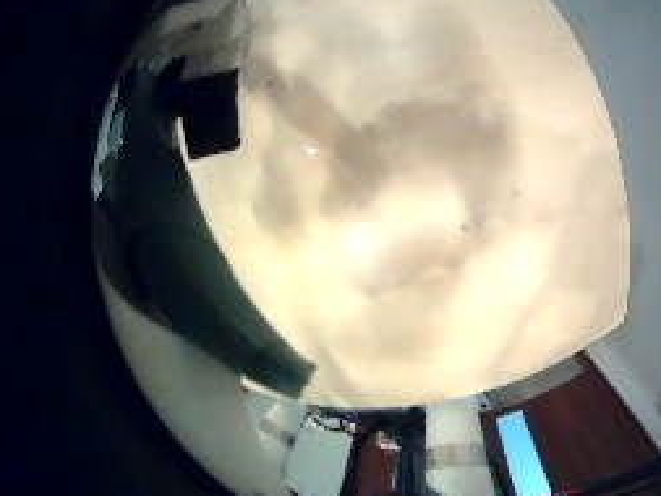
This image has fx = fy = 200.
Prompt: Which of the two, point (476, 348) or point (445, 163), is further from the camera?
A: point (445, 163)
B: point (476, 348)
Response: B

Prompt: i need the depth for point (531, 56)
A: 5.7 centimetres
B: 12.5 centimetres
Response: A

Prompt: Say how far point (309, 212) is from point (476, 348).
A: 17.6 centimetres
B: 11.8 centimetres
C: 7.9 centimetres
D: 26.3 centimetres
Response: D

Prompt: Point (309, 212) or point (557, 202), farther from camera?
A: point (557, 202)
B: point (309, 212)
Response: B

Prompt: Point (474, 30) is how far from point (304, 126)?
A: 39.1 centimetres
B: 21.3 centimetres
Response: B

